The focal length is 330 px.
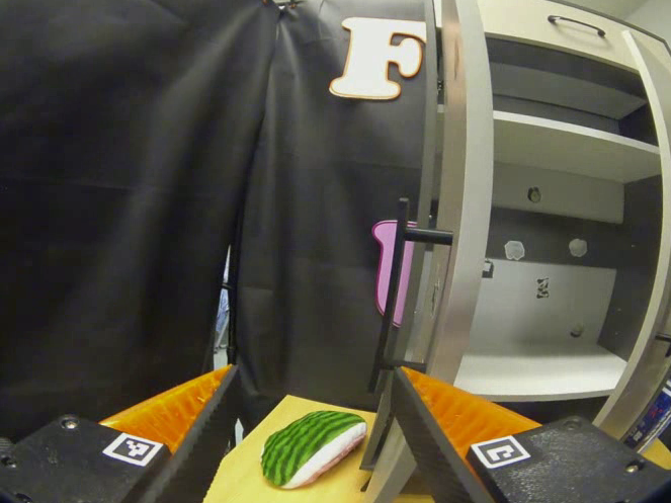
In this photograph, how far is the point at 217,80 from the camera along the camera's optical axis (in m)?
0.55

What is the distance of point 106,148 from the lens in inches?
13.96

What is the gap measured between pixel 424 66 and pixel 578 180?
1.656 ft

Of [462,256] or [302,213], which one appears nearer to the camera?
[462,256]

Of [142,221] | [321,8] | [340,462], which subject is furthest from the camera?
[321,8]

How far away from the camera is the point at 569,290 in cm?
59.9

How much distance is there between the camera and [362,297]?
79.6cm

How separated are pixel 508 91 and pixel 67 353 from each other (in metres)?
0.97

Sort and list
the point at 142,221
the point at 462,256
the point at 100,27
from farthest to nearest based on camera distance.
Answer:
the point at 142,221 > the point at 100,27 > the point at 462,256

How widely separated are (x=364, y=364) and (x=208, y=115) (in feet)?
2.54

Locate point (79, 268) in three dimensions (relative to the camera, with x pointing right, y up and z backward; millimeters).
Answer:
(-351, -34, -344)

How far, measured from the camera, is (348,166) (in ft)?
2.53

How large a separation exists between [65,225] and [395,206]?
26.45 inches

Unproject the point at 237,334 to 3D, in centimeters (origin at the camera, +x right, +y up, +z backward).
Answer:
(-24.9, -24.5, -78.0)

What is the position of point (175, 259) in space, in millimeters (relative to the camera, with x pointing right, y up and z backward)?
(-293, -21, -545)

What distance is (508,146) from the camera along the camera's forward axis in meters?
0.49

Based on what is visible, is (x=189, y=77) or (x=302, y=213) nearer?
(x=189, y=77)

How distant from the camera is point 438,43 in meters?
0.38

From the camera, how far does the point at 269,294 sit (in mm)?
784

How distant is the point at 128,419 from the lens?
0.261 ft

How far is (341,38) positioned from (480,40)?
0.83 m

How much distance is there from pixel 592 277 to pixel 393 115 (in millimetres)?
664

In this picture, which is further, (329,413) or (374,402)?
(374,402)
